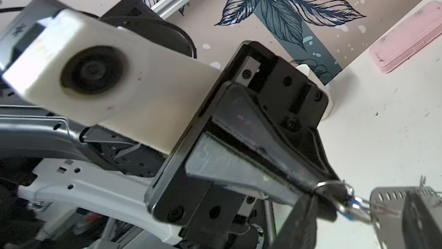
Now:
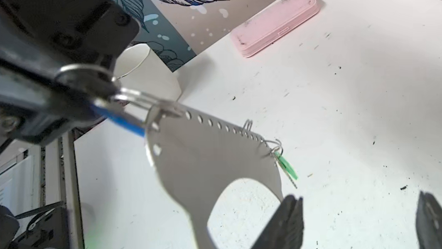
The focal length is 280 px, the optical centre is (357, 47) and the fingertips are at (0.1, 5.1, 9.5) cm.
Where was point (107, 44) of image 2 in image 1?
[310, 117]
